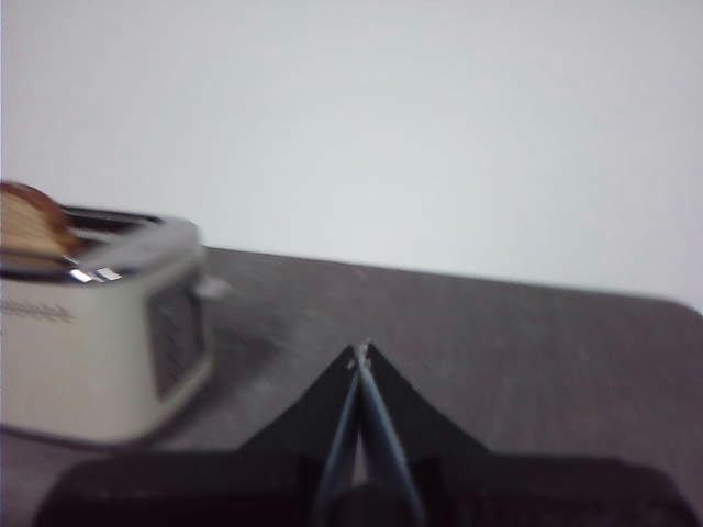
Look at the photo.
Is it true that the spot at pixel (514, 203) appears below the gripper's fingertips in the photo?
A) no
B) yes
A
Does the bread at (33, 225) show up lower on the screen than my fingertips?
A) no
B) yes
A
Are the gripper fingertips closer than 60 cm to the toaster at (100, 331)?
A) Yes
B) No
A
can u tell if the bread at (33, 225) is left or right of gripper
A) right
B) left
B
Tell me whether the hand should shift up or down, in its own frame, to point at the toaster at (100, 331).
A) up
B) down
B
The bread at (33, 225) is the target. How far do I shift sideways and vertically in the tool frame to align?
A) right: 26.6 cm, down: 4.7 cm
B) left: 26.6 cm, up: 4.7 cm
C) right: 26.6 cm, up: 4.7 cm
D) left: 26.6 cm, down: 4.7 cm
D
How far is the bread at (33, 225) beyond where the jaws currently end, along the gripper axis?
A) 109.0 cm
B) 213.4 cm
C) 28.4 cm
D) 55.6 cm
C
